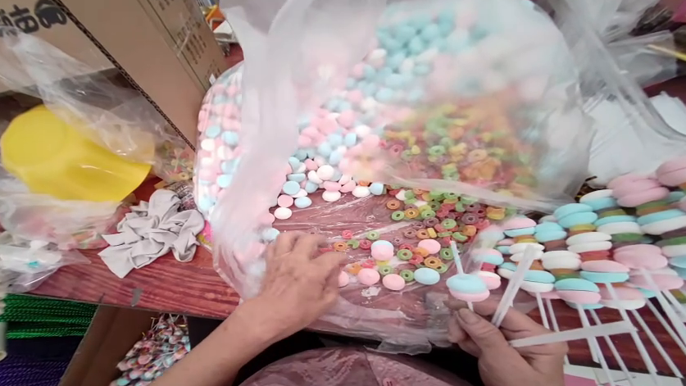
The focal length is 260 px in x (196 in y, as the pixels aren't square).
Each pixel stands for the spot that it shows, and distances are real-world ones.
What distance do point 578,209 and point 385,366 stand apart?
28.4cm

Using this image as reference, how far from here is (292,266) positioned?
0.745 ft

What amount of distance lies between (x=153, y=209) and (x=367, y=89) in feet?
1.33

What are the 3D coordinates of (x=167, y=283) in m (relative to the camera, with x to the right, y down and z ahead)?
(-0.253, 0.170, 0.308)

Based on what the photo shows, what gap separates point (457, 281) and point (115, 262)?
17.96 inches

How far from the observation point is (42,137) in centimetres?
29.3

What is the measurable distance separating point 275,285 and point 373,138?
0.29 m

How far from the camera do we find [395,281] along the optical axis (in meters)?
0.30

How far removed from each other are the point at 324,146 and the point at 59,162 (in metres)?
0.36

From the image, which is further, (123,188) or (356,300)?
(123,188)

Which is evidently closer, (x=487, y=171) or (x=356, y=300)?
(x=356, y=300)

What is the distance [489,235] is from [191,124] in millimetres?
442

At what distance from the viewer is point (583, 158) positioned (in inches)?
12.76

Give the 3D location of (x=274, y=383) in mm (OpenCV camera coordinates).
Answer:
(-62, 237, 197)

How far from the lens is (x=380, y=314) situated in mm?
266

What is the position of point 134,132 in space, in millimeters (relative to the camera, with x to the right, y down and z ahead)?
(-306, -118, 352)

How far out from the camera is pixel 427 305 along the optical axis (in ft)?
0.97

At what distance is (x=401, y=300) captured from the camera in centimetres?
28.6

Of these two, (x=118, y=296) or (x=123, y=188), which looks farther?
(x=123, y=188)

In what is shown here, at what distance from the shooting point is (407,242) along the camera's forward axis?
0.35 meters

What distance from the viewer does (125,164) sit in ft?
1.13
